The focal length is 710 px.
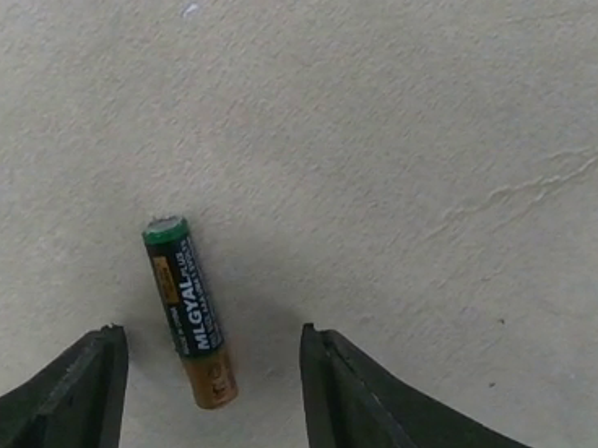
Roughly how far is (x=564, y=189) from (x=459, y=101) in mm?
31

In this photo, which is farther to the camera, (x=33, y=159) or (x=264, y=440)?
(x=264, y=440)

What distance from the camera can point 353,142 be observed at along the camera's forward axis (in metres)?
0.149

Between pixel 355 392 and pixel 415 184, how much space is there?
6.3 centimetres

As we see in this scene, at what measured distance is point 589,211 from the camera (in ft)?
0.527

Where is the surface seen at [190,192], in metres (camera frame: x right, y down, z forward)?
(-0.023, -0.007, 0.148)

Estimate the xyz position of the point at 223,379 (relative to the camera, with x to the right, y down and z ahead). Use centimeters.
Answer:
(-1.7, 3.4, 15.4)

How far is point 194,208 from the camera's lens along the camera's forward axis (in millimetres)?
149

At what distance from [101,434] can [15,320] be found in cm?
4.5

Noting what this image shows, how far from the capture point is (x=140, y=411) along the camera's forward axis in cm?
16.3

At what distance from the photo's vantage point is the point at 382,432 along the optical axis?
8.7 centimetres

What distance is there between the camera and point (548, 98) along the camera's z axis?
152 millimetres

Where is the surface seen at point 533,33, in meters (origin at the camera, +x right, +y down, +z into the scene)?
(0.047, -0.039, 0.147)

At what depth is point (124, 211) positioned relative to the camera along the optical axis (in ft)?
0.484

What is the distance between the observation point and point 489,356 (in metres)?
0.169

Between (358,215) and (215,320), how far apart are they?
0.038 meters

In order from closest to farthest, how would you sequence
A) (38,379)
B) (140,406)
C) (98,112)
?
(38,379) < (98,112) < (140,406)

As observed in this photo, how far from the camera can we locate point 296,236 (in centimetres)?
15.4

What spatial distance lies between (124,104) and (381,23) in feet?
0.178

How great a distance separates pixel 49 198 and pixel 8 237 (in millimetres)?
13

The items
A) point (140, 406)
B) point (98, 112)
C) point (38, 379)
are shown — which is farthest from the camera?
point (140, 406)

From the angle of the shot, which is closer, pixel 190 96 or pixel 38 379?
pixel 38 379
